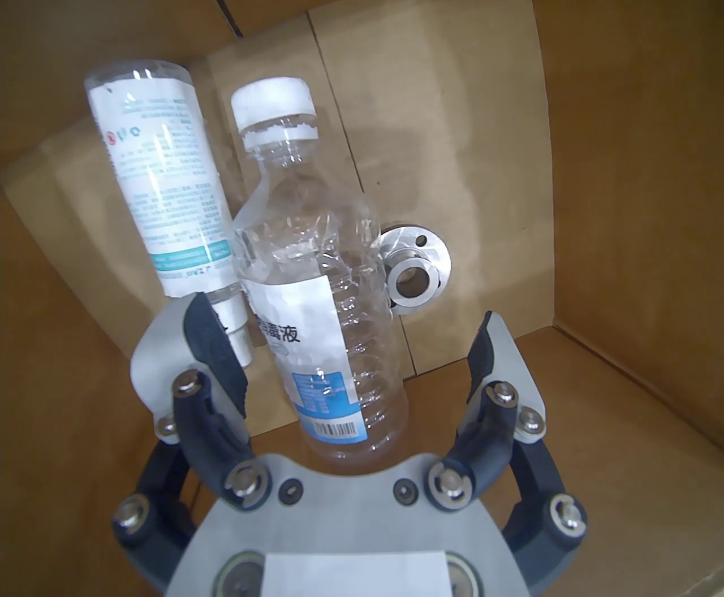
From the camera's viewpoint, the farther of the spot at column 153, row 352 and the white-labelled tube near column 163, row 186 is the white-labelled tube near column 163, row 186.
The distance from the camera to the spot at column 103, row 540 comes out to 12 centimeters.
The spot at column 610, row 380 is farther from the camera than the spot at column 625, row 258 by 2 centimeters.
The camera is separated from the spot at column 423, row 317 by 18 centimeters.
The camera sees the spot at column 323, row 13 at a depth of 12 centimeters.
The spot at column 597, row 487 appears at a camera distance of 10 centimeters.
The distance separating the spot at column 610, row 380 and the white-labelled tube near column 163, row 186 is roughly 25 centimeters.
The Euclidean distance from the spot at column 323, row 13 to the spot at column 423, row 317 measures 17 centimeters.
